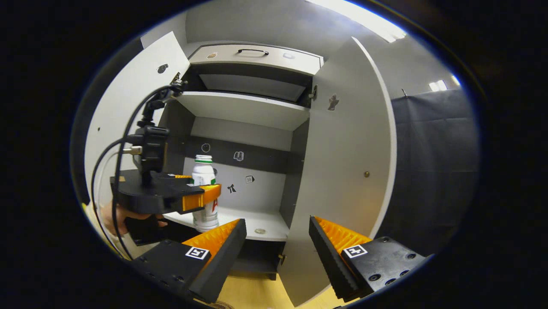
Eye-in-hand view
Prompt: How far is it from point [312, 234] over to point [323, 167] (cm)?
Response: Around 17.0 cm.

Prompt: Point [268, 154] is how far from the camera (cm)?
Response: Around 59.2 cm.

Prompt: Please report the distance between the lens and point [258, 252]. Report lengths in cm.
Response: Around 49.5 cm.

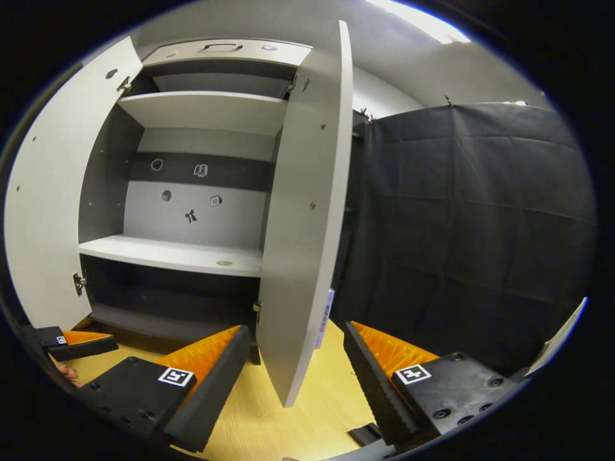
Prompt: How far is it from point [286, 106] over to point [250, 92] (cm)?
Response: Around 27.9 cm.

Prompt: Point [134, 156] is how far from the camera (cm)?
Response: Around 45.7 cm.

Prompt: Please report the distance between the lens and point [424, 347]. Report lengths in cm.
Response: Around 73.8 cm.

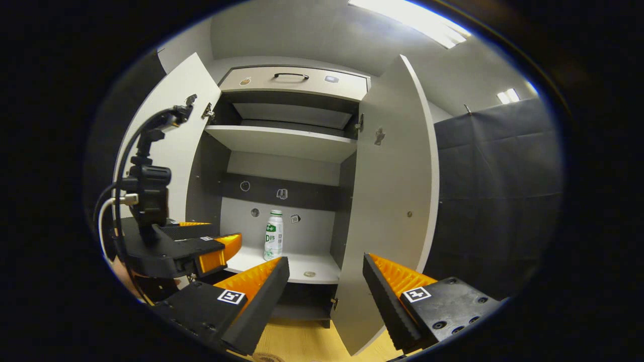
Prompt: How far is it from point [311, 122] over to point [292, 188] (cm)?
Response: Around 32.8 cm.

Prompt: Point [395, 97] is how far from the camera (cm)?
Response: Around 23.6 cm.

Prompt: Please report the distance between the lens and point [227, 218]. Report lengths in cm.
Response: Around 56.7 cm.

